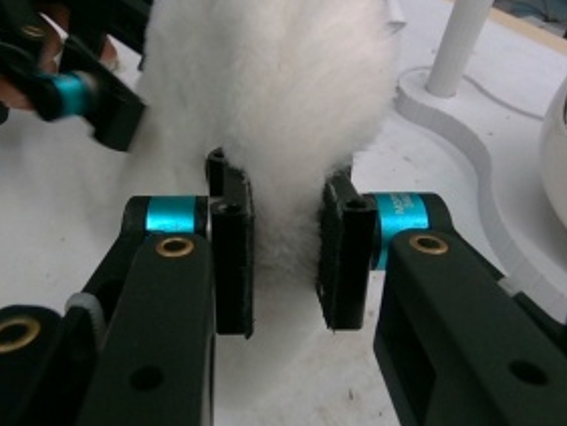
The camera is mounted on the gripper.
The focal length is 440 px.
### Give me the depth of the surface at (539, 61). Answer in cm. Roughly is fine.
37

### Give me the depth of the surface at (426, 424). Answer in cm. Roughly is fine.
7

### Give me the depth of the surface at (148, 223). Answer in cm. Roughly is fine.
9

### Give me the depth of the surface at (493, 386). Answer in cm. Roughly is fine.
5

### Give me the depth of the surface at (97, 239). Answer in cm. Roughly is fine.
21

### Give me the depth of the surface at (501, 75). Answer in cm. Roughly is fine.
35

